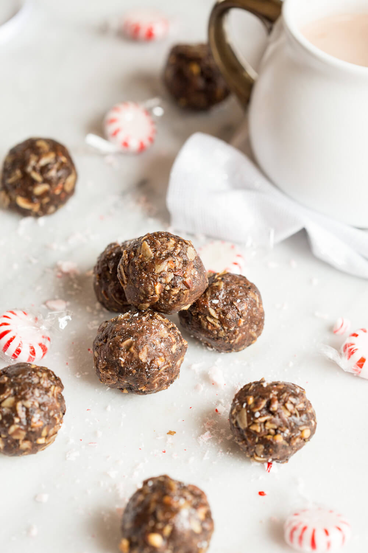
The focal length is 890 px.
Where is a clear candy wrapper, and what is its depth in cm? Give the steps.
Position in the image: (128, 128)
Endpoints: (95, 148), (162, 107)
Size in pixels = sqrt((162 - 95)^2 + (148 - 107)^2) = 79 px
True size ≈ 3.6 cm
Depth = focal length * true size / size in pixels = 890 * 3.6 / 79 = 40.6 cm
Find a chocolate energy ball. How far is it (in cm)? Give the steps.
Position in the image: (138, 352)
Endpoints: (94, 355), (186, 349)
Size in pixels = sqrt((186 - 94)^2 + (355 - 349)^2) = 92 px
True size ≈ 3.2 cm
Depth = focal length * true size / size in pixels = 890 * 3.2 / 92 = 31.0 cm
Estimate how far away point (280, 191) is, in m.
0.37
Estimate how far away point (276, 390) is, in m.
0.30
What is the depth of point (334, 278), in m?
0.36
